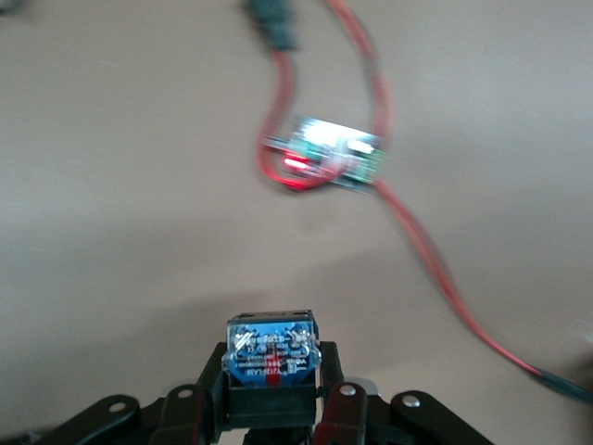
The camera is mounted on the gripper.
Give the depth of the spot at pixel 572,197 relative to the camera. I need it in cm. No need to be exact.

That's 25 cm.

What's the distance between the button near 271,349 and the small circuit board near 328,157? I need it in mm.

About 122 mm.

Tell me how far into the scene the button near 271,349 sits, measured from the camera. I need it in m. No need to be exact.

Its depth is about 0.13 m.

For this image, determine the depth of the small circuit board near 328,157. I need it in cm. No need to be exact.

Approximately 21 cm.

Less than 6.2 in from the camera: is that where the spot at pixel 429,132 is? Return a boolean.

False

